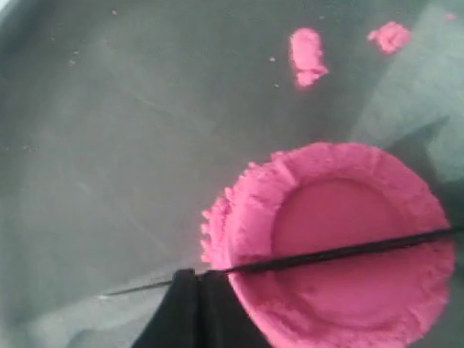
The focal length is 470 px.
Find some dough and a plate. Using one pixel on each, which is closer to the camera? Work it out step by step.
Dough: at (339, 298), depth ≈ 14.6 cm
Plate: at (81, 162), depth ≈ 17.5 cm
Comparison: 14.6 < 17.5
Closer to the camera: dough
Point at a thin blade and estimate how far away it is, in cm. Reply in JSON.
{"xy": [349, 249], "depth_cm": 14.6}
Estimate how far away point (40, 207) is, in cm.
17.6
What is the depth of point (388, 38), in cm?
19.0
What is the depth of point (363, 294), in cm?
14.6
